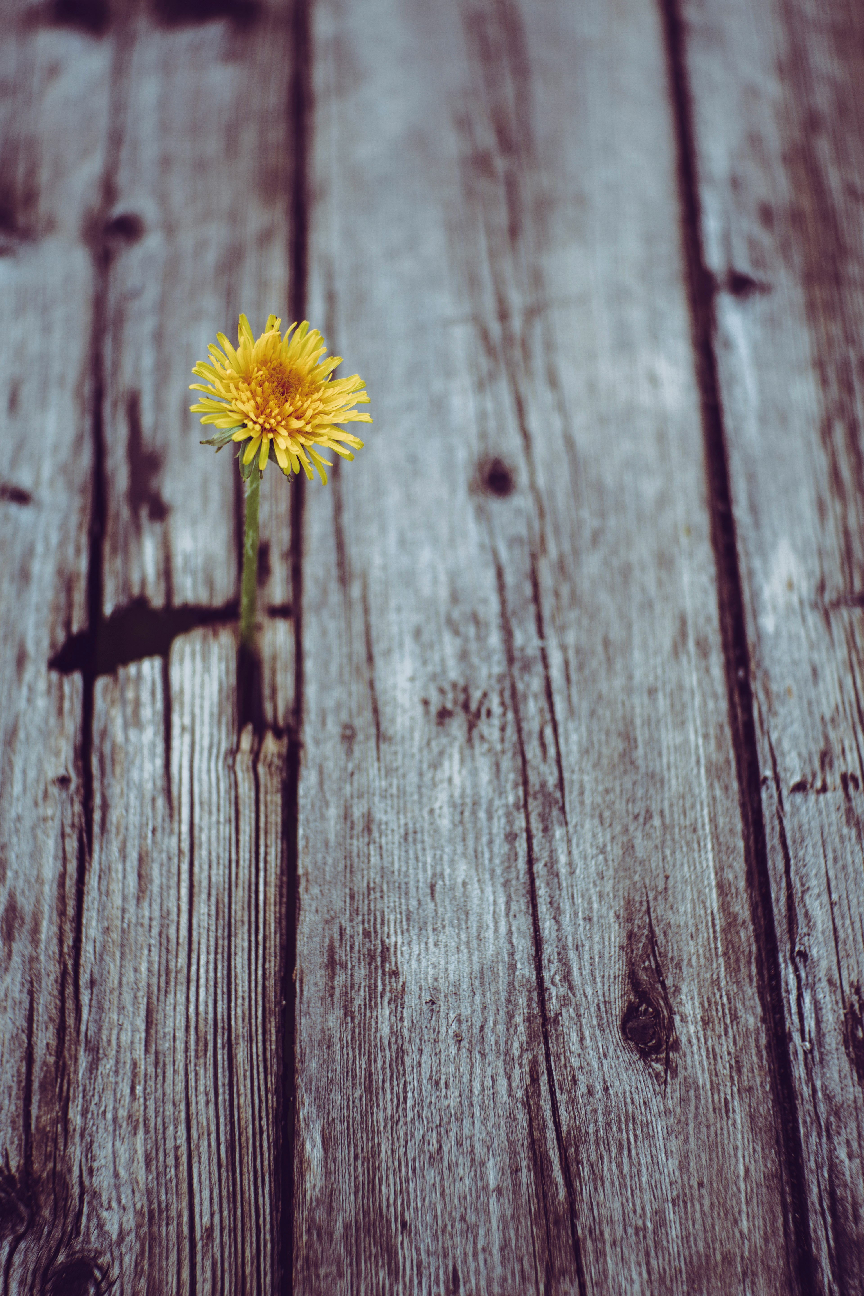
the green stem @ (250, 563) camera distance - 8 inches.
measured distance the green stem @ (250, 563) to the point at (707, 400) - 5 inches.
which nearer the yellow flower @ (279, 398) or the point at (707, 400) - The yellow flower @ (279, 398).
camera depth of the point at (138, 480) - 9 inches.
